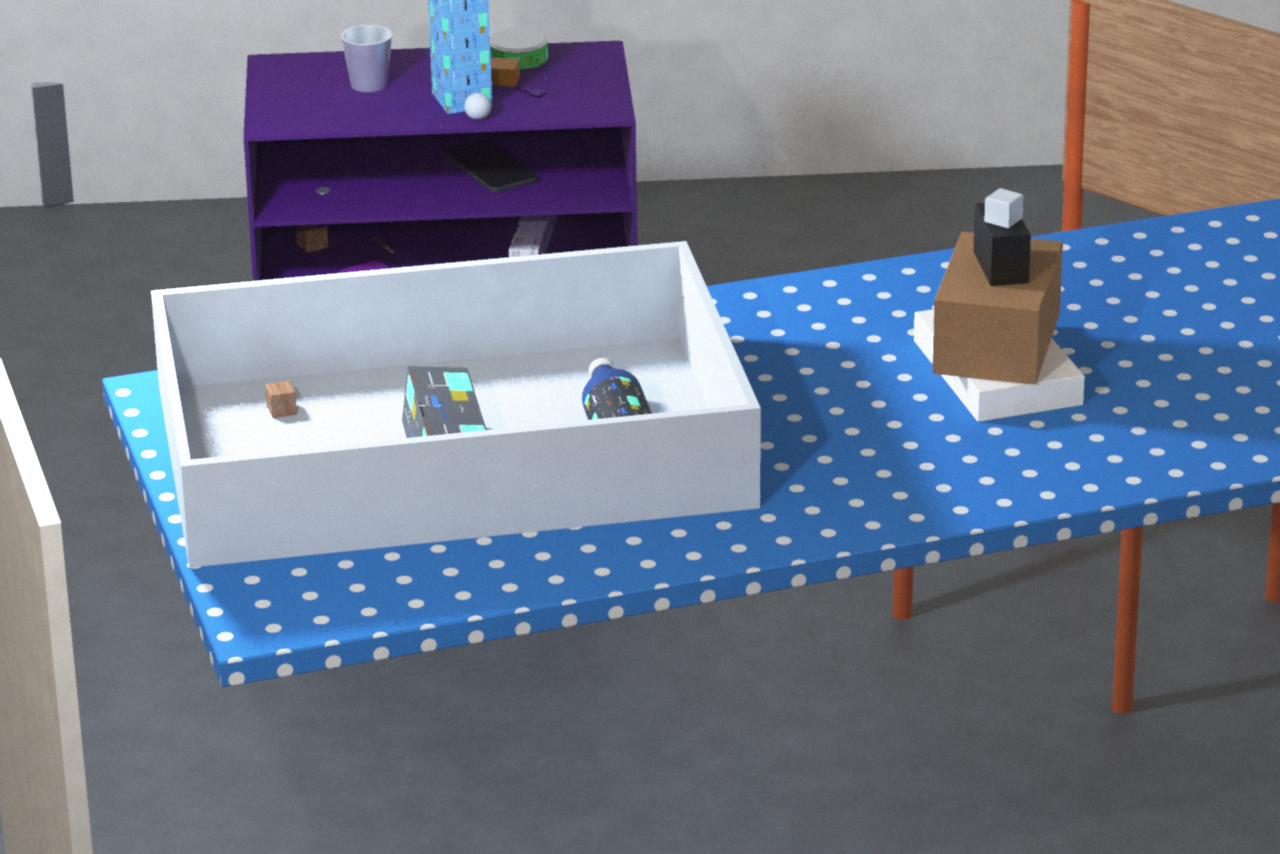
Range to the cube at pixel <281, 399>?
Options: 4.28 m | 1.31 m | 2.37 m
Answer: 4.28 m
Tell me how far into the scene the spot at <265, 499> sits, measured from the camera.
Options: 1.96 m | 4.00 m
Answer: 4.00 m
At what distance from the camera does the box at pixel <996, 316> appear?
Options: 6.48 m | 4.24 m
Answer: 4.24 m
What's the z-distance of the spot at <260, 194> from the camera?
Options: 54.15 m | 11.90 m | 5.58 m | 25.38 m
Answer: 5.58 m
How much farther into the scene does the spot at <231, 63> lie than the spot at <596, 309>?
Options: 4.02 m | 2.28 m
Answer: 2.28 m
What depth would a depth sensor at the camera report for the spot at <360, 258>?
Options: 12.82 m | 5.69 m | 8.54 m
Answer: 5.69 m
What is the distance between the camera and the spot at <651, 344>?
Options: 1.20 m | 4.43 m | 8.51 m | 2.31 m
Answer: 4.43 m
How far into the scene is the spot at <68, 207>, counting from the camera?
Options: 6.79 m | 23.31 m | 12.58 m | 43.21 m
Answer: 6.79 m
